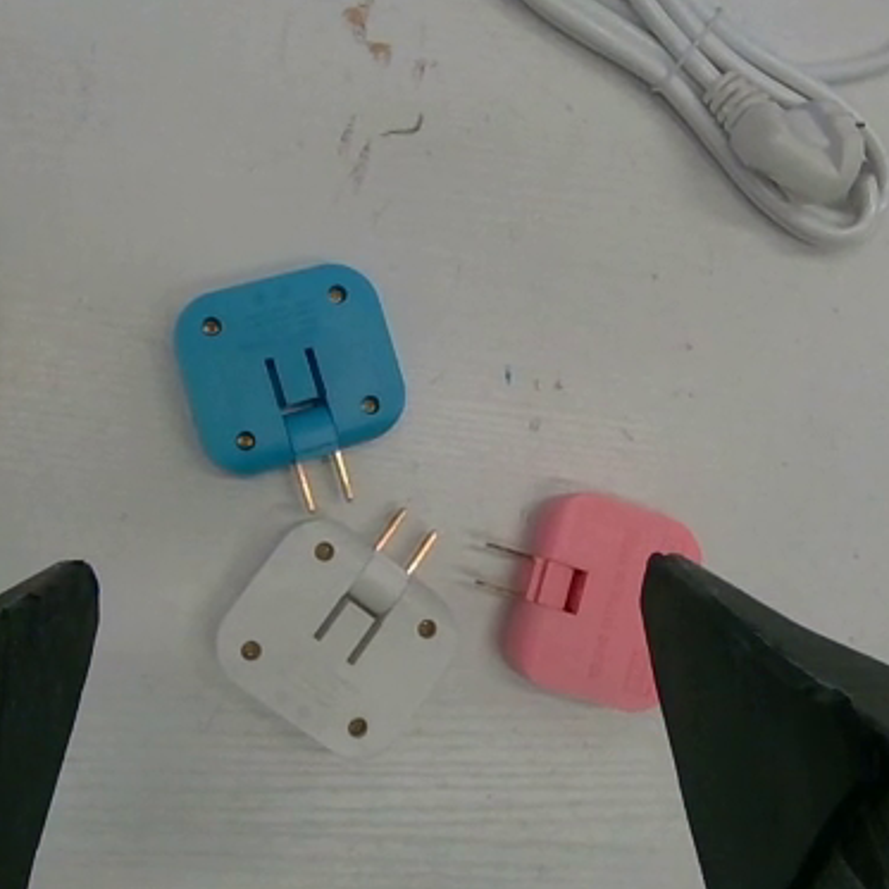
1. If this photo were printed on thin paper and viewed through the back against a light, would the pink plug at (575, 635) appear to the left or right of the round blue socket at (289, 358)?
Left
2. If the round blue socket at (289, 358) is struck on the side facing toward the pink plug at (575, 635), which way does it get knocked from the camera's view, left or right?
Left
